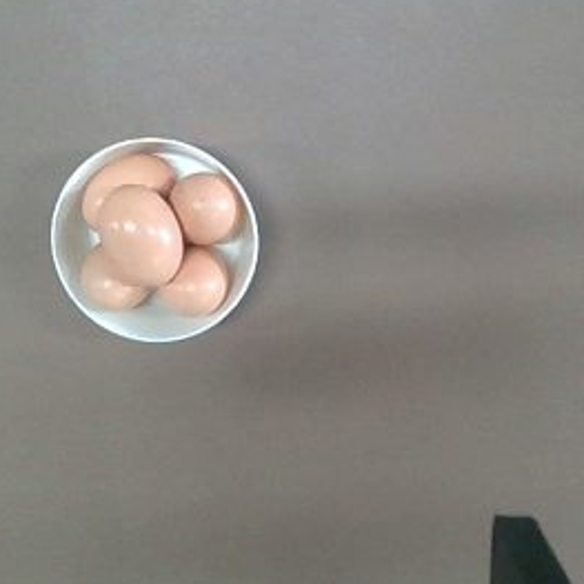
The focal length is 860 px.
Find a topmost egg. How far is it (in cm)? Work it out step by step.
Location: (138, 169)
Opposite edges: (82, 205), (166, 164)
Size in pixels = √((166 - 82)² + (205 - 164)²) = 93 px
Real size ≈ 5.4 cm
Depth = focal length · real size / size in pixels = 860 · 5.4 / 93 = 49.9 cm
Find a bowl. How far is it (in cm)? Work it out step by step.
Location: (149, 320)
Opposite edges: (52, 239), (258, 239)
Size in pixels = 258 - 52 = 206 px
Real size ≈ 12.2 cm
Depth = focal length · real size / size in pixels = 860 · 12.2 / 206 = 50.9 cm
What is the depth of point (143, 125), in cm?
53.1
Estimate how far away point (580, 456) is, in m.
0.565
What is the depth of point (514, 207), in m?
0.538
